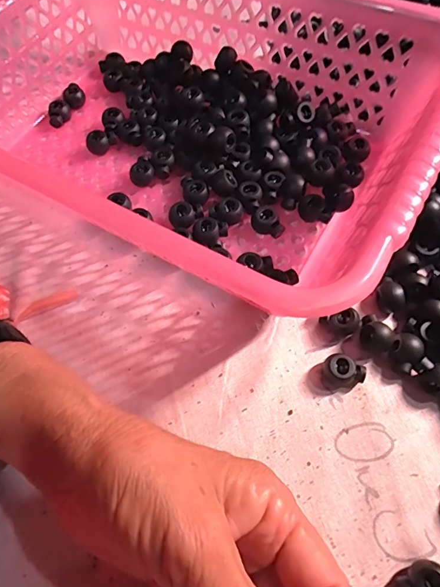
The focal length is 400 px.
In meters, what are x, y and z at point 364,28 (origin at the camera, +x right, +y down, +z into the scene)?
(0.090, -0.167, 0.267)

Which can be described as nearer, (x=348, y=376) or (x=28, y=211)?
(x=348, y=376)

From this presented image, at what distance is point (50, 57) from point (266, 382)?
0.997 feet

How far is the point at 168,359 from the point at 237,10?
25.2 cm

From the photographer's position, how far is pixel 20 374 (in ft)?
0.571

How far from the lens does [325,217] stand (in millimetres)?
268

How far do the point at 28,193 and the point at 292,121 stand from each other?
19.9 centimetres

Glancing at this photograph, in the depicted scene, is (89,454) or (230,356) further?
(230,356)

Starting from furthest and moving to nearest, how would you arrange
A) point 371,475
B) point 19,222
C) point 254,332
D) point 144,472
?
point 19,222, point 254,332, point 371,475, point 144,472

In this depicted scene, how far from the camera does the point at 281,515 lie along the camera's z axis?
0.165 m

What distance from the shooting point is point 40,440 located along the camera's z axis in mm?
160

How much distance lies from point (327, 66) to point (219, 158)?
98mm

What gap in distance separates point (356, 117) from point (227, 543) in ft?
0.937

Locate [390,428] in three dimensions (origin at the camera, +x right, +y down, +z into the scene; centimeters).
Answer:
(9.2, 7.4, 22.8)

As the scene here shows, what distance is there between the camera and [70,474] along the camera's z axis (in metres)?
0.153

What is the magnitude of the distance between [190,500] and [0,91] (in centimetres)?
31.3

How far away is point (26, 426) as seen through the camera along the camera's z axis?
0.162 meters

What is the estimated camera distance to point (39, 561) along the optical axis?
7.48 inches

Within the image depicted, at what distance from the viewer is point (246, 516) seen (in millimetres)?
161

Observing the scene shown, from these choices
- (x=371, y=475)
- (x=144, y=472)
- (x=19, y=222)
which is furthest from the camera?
(x=19, y=222)

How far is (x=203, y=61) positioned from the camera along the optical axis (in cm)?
33.1

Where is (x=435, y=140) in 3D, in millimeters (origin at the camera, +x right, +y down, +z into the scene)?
(103, -73, 206)
